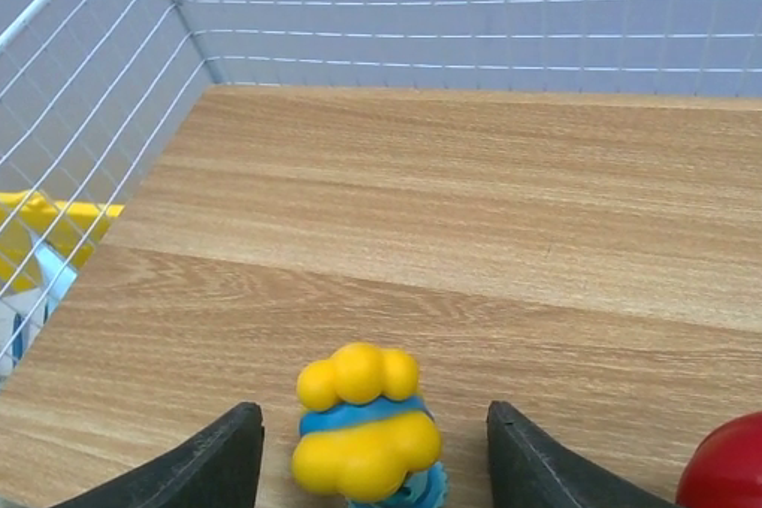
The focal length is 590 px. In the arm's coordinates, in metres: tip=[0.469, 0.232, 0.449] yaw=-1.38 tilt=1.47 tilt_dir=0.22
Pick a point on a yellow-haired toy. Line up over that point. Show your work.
Yellow-haired toy: at (371, 441)
Where the gripper would land: (383, 435)
Gap right in the image ≈ 0.009 m (as if seen from straight overhead; perspective puts the point's pixel left of the landing spot)
Gap up in the image ≈ -0.023 m
Image right, in the arm's axes = (cos(yaw), sin(yaw)) = (cos(-1.38), sin(-1.38)) = (0.190, -0.982)
Image up, in the arm's axes = (-sin(yaw), cos(yaw)) = (0.982, 0.190)
Move = gap right × image right + gap up × image up = 0.009 × (0.190, -0.982) + (-0.023) × (0.982, 0.190) = (-0.021, -0.013) m
New position = tip + move = (0.469, 0.232) + (-0.021, -0.013) = (0.448, 0.219) m
Length of the move = √((-0.021)² + (-0.013)²) = 0.025 m
Lined up before moving (within 0.02 m)? 0.025 ≥ 0.02, so no
